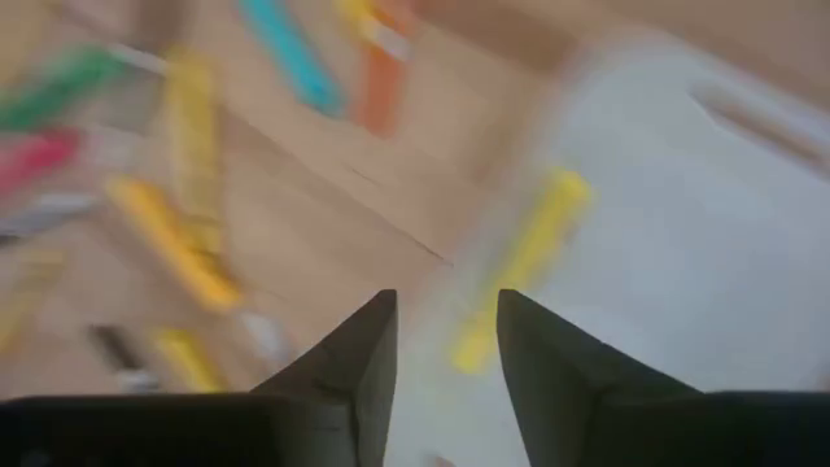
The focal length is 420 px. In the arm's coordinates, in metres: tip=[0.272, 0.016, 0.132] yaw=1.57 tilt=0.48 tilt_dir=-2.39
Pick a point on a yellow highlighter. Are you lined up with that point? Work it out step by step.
Yellow highlighter: pixel (136, 196)
Going straight down, the gripper lands at: (512, 264)
Gap right in the image ~ -0.279 m
Gap up in the image ~ 0.045 m
Image right, in the arm's axes = (cos(yaw), sin(yaw)) = (cos(1.57), sin(1.57)) = (0.001, 1.000)
Image up, in the arm's axes = (-sin(yaw), cos(yaw)) = (-1.000, 0.001)
Move = gap right * image right + gap up * image up = -0.279 * (0.001, 1.000) + 0.045 * (-1.000, 0.001) = (-0.045, -0.279) m
Goal = tip + move = (0.272, 0.016) + (-0.045, -0.279) = (0.227, -0.263) m
Length of the move = sqrt((-0.045)**2 + (-0.279)**2) = 0.283 m
Lined up (within 0.02 m)? 0.283 >= 0.02, so no
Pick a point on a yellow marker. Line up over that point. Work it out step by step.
Yellow marker: pixel (563, 203)
Going straight down, the gripper lands at: (512, 264)
Gap right in the image ~ 0.028 m
Gap up in the image ~ 0.036 m
Image right, in the arm's axes = (cos(yaw), sin(yaw)) = (cos(1.57), sin(1.57)) = (0.001, 1.000)
Image up, in the arm's axes = (-sin(yaw), cos(yaw)) = (-1.000, 0.001)
Move = gap right * image right + gap up * image up = 0.028 * (0.001, 1.000) + 0.036 * (-1.000, 0.001) = (-0.036, 0.028) m
Goal = tip + move = (0.272, 0.016) + (-0.036, 0.028) = (0.236, 0.044) m
Length of the move = sqrt((-0.036)**2 + 0.028**2) = 0.046 m
Lined up already (within 0.02 m)? 0.046 >= 0.02, so no
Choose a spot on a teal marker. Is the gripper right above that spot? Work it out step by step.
Teal marker: pixel (275, 26)
Going straight down, the gripper lands at: (512, 264)
Gap right in the image ~ -0.153 m
Gap up in the image ~ 0.155 m
Image right, in the arm's axes = (cos(yaw), sin(yaw)) = (cos(1.57), sin(1.57)) = (0.001, 1.000)
Image up, in the arm's axes = (-sin(yaw), cos(yaw)) = (-1.000, 0.001)
Move = gap right * image right + gap up * image up = -0.153 * (0.001, 1.000) + 0.155 * (-1.000, 0.001) = (-0.155, -0.153) m
Goal = tip + move = (0.272, 0.016) + (-0.155, -0.153) = (0.117, -0.137) m
Length of the move = sqrt((-0.155)**2 + (-0.153)**2) = 0.218 m
Lined up (within 0.02 m)? 0.218 >= 0.02, so no
